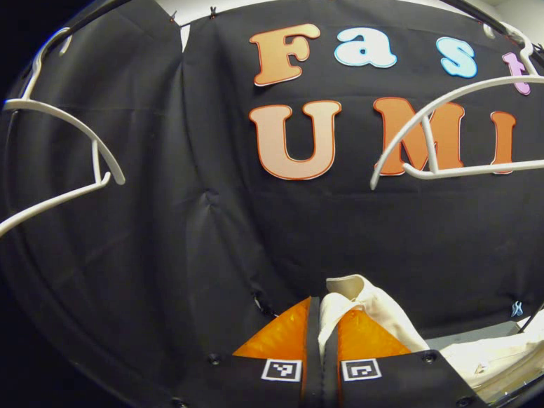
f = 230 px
### How far into the scene is the point at 440,273, counting from the camera, in meters?
It's roughly 0.703 meters from the lens.

### Work out how far the point at 493,252 is from the camera's viewpoint. Answer in meters.
The depth is 0.563 meters.

### is the point at 299,52 further away than 0.3 meters from cam
yep

### closer one? the point at 479,251 / the point at 415,292
The point at 479,251 is nearer the lens.

### Estimate the camera's range to the point at 172,205. Answer in meters.
About 0.753 meters.

